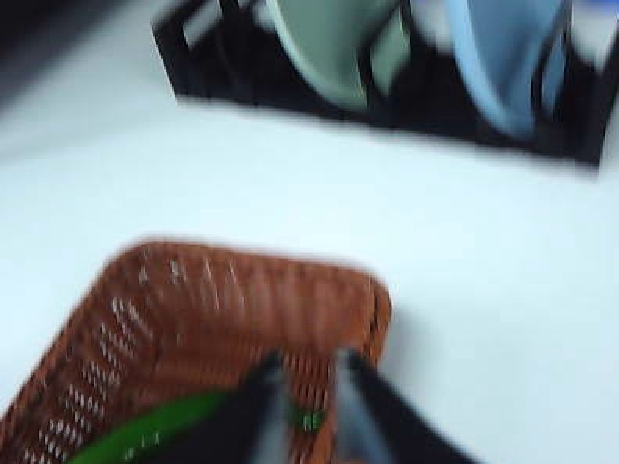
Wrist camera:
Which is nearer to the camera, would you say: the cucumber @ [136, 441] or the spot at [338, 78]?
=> The cucumber @ [136, 441].
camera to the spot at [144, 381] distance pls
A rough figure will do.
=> 46 cm.
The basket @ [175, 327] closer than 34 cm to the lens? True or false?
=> False.
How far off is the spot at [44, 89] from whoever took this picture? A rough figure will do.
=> 78 cm.
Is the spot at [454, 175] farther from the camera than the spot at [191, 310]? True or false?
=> True.
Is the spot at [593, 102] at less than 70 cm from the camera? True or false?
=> True.
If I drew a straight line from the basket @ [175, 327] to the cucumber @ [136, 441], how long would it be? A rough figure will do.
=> 10 cm.
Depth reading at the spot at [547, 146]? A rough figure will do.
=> 56 cm.
